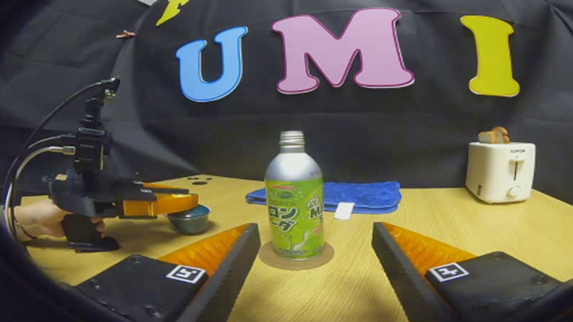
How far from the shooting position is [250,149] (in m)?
0.648

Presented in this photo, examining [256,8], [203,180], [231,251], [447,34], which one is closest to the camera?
[231,251]

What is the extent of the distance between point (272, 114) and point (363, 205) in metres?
0.367

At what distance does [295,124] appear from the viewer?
574 millimetres

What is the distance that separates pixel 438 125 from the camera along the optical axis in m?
0.436

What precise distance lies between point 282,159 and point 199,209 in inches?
7.13

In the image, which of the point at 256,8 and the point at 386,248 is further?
the point at 256,8

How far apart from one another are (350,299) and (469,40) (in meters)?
0.706

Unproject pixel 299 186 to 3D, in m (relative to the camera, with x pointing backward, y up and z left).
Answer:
(-0.220, -0.030, -0.013)

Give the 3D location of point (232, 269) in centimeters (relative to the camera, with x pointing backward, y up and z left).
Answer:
(-9.2, -6.1, 2.9)

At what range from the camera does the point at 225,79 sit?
597 millimetres

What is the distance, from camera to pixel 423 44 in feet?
1.239

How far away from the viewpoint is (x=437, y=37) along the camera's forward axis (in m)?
0.352

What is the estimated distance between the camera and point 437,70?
1.278 feet

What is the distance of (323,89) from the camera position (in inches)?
20.35

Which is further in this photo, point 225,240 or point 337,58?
point 337,58

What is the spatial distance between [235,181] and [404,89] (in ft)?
1.903
